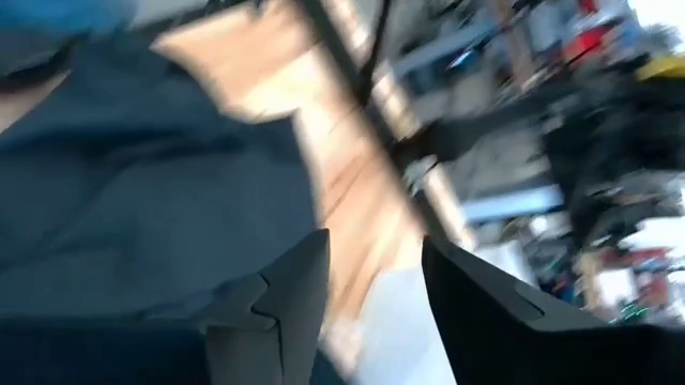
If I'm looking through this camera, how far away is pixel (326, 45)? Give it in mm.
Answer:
About 611 mm from the camera.
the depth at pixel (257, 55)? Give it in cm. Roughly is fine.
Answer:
49 cm or so.
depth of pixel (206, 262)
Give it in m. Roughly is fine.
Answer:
Estimated at 0.24 m.
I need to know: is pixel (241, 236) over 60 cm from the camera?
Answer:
nope
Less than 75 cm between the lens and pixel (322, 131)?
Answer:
yep
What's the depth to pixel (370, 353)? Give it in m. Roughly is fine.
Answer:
Depth: 0.46 m.
